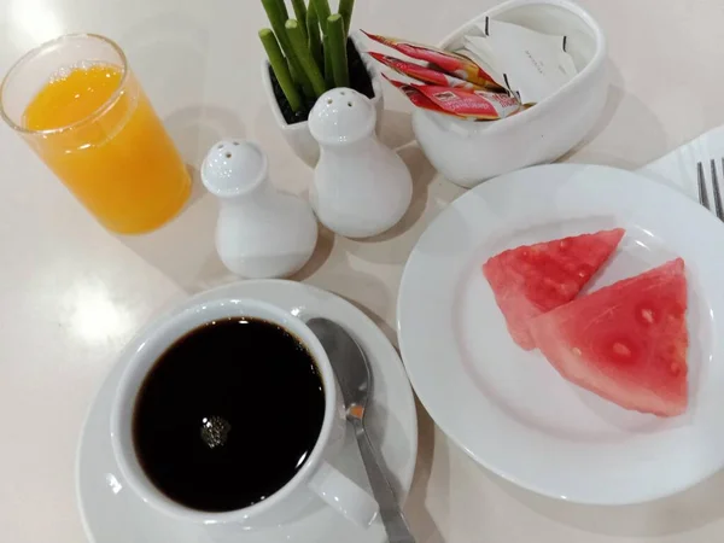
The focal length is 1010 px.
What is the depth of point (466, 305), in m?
0.485
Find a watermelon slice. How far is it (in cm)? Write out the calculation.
Pixel: (625, 340)
Endpoints: (535, 340), (688, 340)
Size in the image = 688 - 535 = 153 px
True size: about 6.9 cm
Depth = focal length * true size / size in the image = 1010 * 6.9 / 153 = 45.5 cm
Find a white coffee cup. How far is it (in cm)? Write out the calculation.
Pixel: (302, 479)
Endpoints: (126, 354), (374, 518)
Size in the image = sqrt((374 - 126)^2 + (518 - 354)^2) = 297 px
True size: about 12.4 cm
Depth = focal length * true size / size in the image = 1010 * 12.4 / 297 = 42.2 cm
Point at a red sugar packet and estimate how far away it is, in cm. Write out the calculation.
Pixel: (441, 60)
Endpoints: (362, 30), (504, 89)
Size in the image = sqrt((504 - 362)^2 + (89 - 30)^2) = 154 px
True size: about 7.6 cm
Depth = focal length * true size / size in the image = 1010 * 7.6 / 154 = 49.8 cm
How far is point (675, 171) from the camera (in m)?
0.508
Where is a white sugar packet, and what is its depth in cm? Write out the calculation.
Pixel: (521, 58)
Endpoints: (465, 36), (571, 79)
Size in the image = sqrt((571 - 465)^2 + (79 - 36)^2) = 114 px
True size: about 5.7 cm
Depth = focal length * true size / size in the image = 1010 * 5.7 / 114 = 50.5 cm
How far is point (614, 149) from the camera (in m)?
0.535
